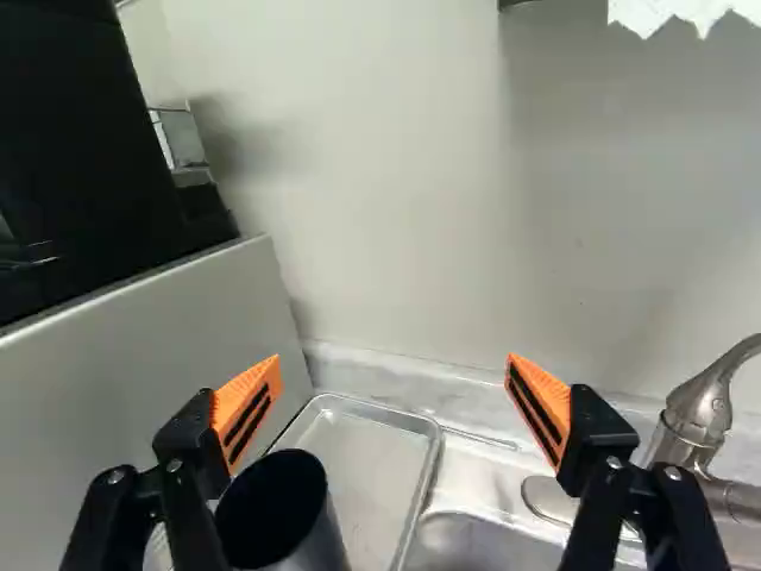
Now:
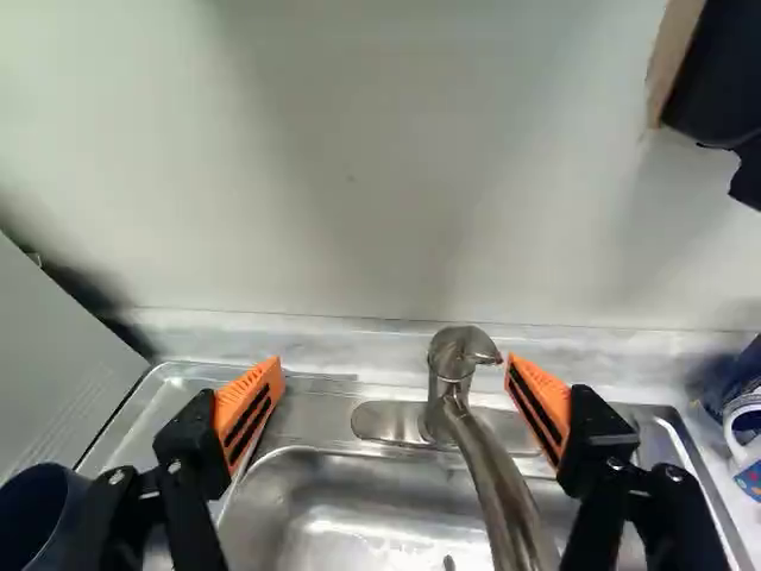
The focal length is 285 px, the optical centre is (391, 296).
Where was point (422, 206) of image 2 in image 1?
[644, 271]
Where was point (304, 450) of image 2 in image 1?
[470, 515]
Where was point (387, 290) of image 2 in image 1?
[573, 352]
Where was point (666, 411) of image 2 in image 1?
out of view
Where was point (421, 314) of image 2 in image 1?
[605, 384]
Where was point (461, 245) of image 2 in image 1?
[677, 313]
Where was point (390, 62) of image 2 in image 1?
[649, 157]
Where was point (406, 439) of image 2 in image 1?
hidden
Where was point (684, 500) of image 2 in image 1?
on the gripper
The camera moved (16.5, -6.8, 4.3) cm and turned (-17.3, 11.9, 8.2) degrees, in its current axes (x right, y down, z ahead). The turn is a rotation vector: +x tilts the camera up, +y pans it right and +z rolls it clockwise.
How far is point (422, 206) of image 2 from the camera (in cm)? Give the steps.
Same point in image 1: (644, 271)
Lens distortion: small
Corrected for the turn = (644, 271) rotated by (17.3, -11.9, -8.2) degrees = (558, 159)
Shift in x = 558 - 422 = 136 px
Pixels from centre = 558 - 391 = 167 px
Depth = (focal length * move right - pixels from centre * move ahead) / shift = (285 * 16.5 - 167 * 4.3) / 136 = (4702.5 - 718.1) / 136 = 3984.4 / 136 = 29.3 cm
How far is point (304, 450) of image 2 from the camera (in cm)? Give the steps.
Same point in image 1: (470, 515)
Lens distortion: small
Corrected for the turn = (470, 515) rotated by (17.3, -11.9, -8.2) degrees = (421, 389)
Shift in x = 421 - 304 = 117 px
Pixels from centre = 421 - 391 = 30 px
Depth = (focal length * move right - pixels from centre * move ahead) / shift = (285 * 16.5 - 30 * 4.3) / 117 = (4702.5 - 129) / 117 = 4573.5 / 117 = 39.1 cm
